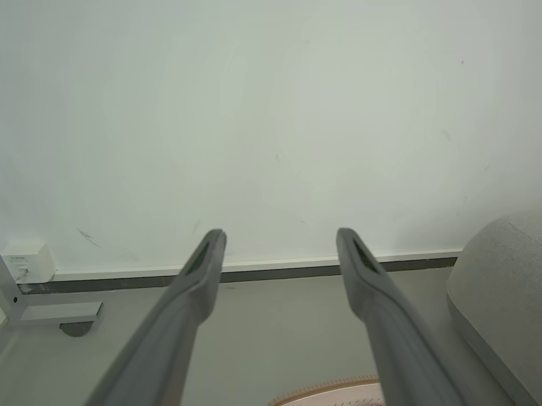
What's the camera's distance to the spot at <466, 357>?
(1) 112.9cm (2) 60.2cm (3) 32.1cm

2

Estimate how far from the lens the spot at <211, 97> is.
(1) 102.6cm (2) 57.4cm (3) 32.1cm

2

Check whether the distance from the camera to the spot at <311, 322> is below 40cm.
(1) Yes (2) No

2

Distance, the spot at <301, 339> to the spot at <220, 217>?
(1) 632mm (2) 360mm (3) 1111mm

2

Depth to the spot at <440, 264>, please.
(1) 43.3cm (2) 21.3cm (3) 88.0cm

3

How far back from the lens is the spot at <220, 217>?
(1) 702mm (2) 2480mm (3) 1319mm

1

